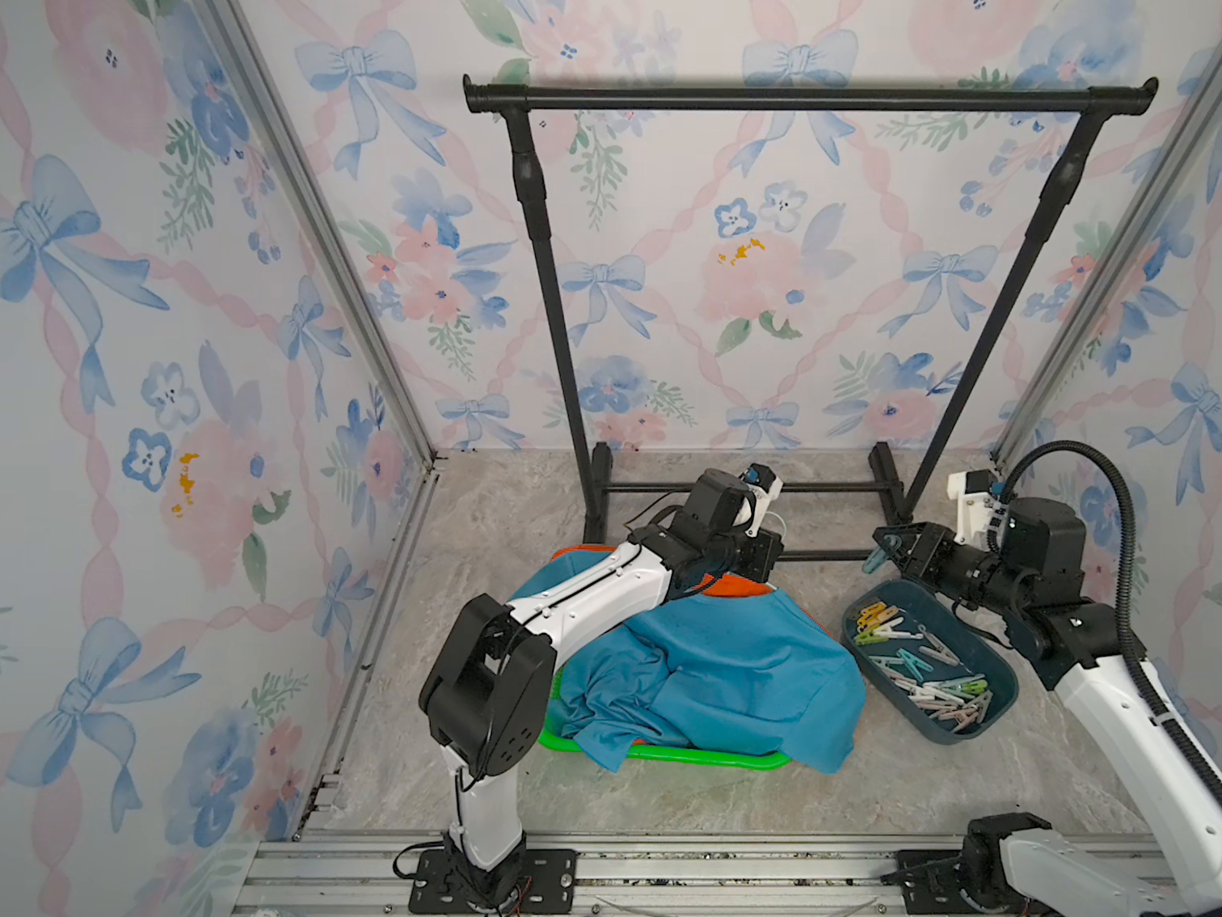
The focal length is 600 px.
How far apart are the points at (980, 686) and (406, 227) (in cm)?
110.9
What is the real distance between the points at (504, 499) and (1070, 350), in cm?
105.2
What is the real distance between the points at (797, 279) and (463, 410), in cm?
67.5
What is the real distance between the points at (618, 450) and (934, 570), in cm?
75.6
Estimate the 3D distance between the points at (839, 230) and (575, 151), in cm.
40.6
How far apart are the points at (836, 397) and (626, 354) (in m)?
0.415
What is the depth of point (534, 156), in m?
0.626
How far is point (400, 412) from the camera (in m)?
1.148
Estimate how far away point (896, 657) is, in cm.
95.1
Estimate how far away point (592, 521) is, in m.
1.085
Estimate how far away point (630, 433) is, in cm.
124.2
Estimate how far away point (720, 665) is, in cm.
80.8
